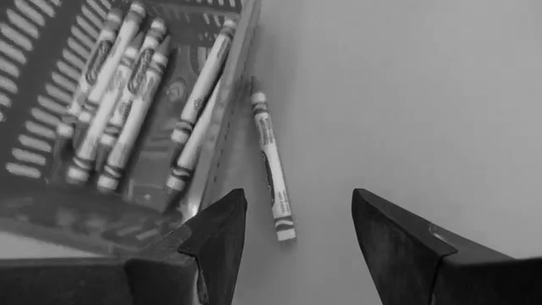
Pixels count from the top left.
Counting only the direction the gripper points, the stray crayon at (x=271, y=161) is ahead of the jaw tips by 5.3 cm.
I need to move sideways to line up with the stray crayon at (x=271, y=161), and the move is 1.2 cm left.
